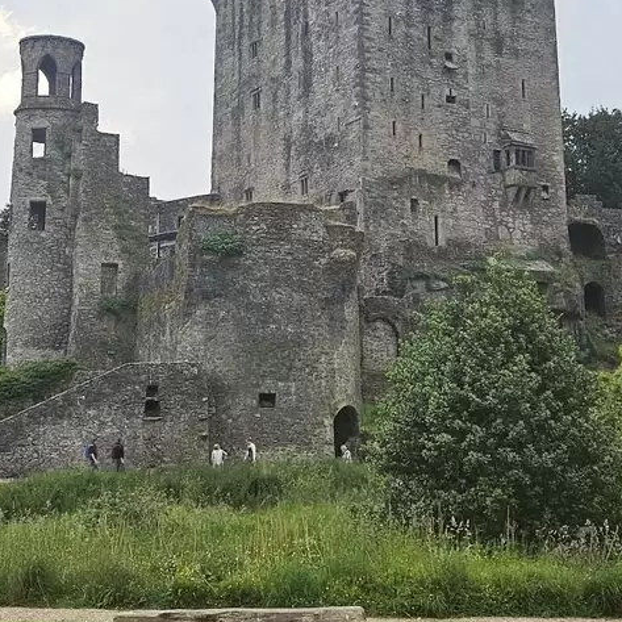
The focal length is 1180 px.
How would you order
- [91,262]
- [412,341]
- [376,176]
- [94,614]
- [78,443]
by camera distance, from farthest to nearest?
[376,176]
[91,262]
[78,443]
[412,341]
[94,614]

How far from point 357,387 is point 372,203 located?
41.6ft

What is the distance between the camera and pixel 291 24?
49.1 meters

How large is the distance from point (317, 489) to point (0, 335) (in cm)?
2186

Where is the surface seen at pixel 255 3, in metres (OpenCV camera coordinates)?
(-2.47, -13.78, 52.06)

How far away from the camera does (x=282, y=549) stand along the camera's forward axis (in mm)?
14652

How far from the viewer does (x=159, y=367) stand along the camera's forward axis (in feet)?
96.0

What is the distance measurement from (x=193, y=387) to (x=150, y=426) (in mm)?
1478

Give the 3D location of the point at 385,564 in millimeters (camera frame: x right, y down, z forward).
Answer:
(880, 2973, 14009)

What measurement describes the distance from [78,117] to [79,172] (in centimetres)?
245

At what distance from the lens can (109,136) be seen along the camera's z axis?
122 feet

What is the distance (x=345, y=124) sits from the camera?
146 ft

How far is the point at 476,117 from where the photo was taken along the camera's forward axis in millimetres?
46880

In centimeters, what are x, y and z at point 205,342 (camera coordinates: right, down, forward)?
(-270, 80, 3024)

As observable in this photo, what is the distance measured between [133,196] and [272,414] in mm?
11337

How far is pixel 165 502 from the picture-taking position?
1869 centimetres

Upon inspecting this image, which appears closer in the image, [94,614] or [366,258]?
[94,614]

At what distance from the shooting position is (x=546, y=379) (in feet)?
60.0

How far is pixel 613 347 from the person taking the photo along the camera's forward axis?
44.2 m

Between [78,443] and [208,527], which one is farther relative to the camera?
[78,443]

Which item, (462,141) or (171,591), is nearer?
(171,591)

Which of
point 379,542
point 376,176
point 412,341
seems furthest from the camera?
point 376,176

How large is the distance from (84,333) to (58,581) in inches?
904
